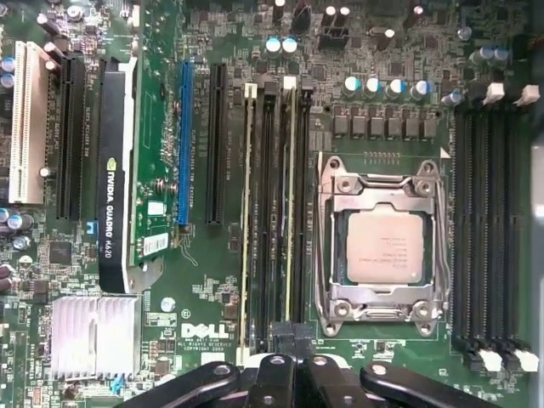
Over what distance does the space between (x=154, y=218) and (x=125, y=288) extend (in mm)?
31

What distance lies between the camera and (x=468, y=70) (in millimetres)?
200

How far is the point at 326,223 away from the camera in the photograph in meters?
0.192

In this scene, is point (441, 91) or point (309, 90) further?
point (441, 91)

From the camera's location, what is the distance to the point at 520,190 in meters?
0.200

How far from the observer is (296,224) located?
0.192 metres

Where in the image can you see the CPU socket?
(384,246)

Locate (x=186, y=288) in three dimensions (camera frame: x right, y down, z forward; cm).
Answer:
(-4.8, 4.5, 19.1)

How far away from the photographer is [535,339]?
19.2 cm

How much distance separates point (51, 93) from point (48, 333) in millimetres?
136

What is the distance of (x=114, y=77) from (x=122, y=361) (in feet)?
0.473

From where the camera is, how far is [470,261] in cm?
19.8

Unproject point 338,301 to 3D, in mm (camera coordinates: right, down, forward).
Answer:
(38, 52, 188)

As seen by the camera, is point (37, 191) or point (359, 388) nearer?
point (359, 388)

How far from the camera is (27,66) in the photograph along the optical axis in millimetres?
176

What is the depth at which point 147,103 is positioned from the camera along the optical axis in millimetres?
130

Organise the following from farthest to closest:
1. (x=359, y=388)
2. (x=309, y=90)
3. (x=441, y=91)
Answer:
(x=441, y=91) → (x=309, y=90) → (x=359, y=388)

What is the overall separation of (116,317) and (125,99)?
0.116 meters
